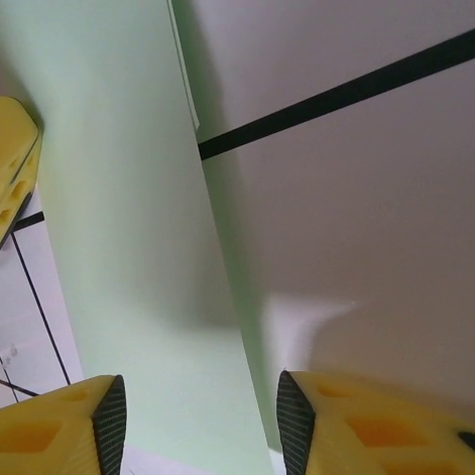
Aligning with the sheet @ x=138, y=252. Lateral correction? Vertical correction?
Adjust 2.0 cm to the left and 1.3 cm up.
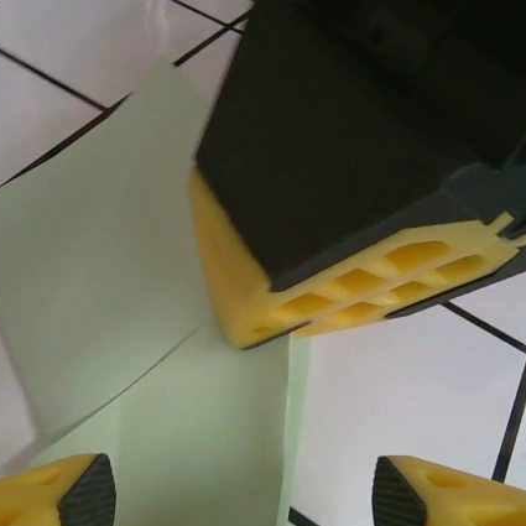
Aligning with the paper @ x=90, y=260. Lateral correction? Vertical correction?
Adjust 5.4 cm to the left and 0.7 cm up.
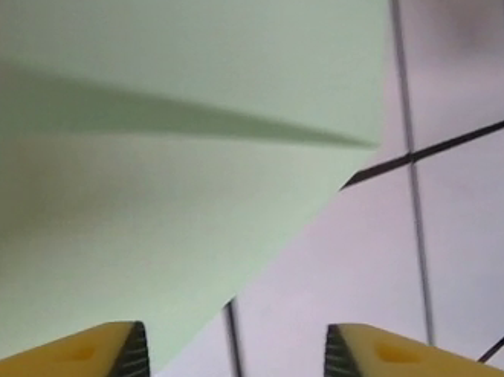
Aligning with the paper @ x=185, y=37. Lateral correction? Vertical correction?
Adjust 1.3 cm to the left and 2.3 cm up.
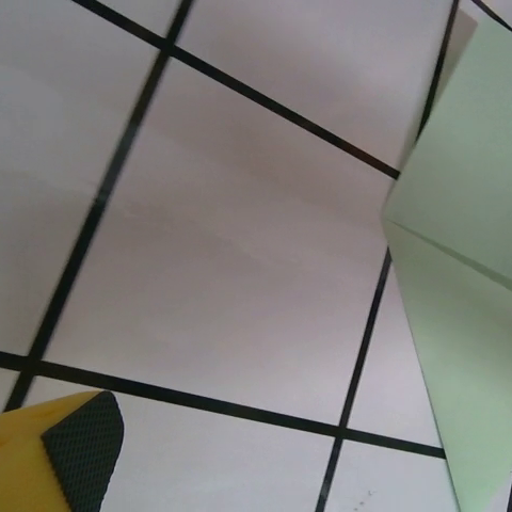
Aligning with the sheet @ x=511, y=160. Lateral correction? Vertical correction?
Adjust 9.1 cm to the right and 2.5 cm up.
